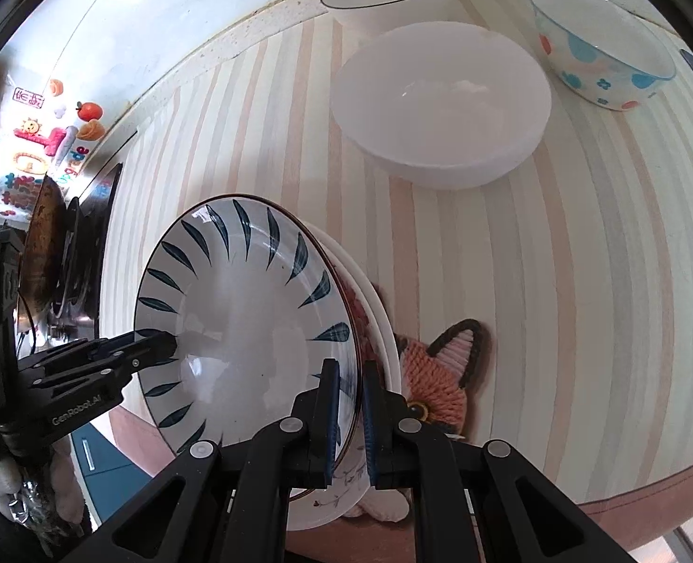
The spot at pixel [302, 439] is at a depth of 0.071 m.
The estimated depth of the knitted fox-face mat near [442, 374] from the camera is 0.140 m.
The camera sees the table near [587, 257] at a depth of 0.115 m.
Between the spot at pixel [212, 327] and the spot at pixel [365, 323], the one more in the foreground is the spot at pixel [365, 323].
